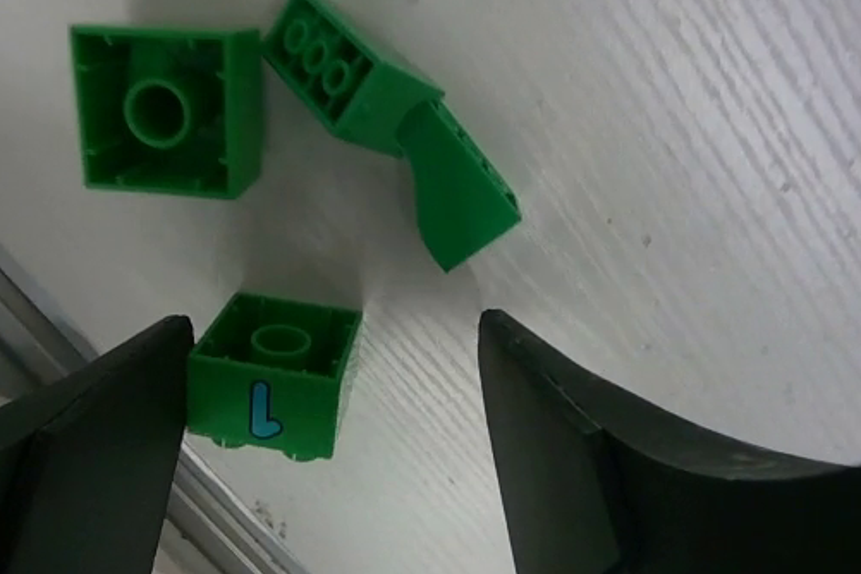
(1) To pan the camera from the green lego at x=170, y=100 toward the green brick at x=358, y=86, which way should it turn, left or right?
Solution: Right
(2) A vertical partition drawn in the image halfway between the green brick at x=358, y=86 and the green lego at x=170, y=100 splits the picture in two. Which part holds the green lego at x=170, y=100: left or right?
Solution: Left
